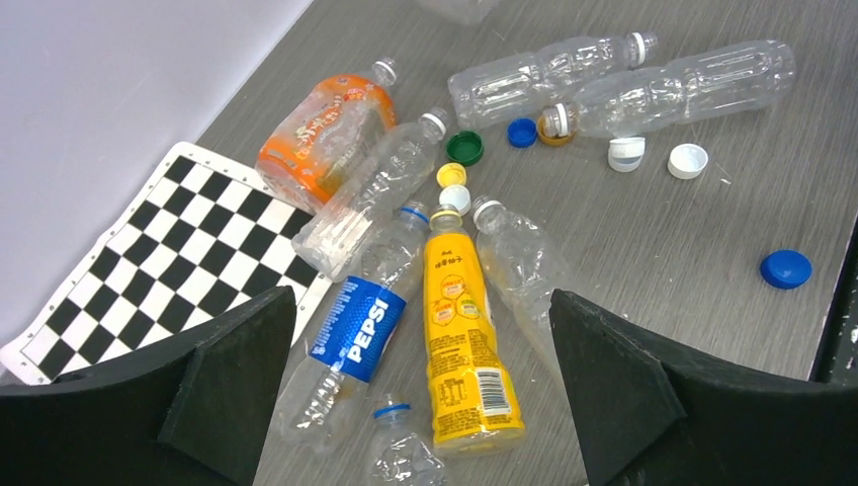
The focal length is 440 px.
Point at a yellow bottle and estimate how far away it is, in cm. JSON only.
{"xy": [478, 424], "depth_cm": 28.9}
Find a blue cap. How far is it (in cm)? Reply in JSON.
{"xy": [784, 268], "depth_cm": 34.0}
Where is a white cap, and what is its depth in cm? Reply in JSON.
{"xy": [689, 157], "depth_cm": 39.8}
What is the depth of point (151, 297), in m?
0.495
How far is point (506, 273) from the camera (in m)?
0.358
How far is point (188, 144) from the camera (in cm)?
59.4
